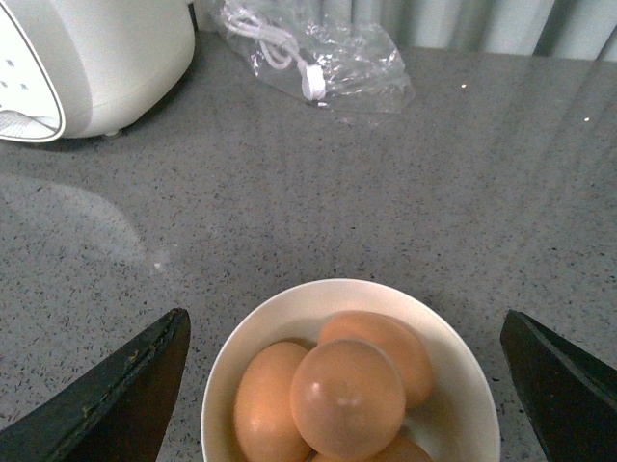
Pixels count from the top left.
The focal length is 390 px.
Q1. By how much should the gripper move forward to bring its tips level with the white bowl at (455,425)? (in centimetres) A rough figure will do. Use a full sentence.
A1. Along where the gripper points, the separation between its tips and the white bowl at (455,425) is 3 cm.

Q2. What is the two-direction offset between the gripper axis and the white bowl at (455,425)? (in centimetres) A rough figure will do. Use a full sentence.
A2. The in-plane displacement from the gripper axis to the white bowl at (455,425) amounts to 6 cm to the right and 9 cm down.

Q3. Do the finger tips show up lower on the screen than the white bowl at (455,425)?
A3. No.

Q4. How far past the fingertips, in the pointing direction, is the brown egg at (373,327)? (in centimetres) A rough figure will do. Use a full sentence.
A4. In the pointing direction, the distance still to close between the jaws and the brown egg at (373,327) is 6 cm.

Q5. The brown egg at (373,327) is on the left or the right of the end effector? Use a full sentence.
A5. Relative to the end effector, the brown egg at (373,327) falls on the right.

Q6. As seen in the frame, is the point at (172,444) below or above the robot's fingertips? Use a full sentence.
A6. In the frame, the point at (172,444) is below the robot's fingertips.

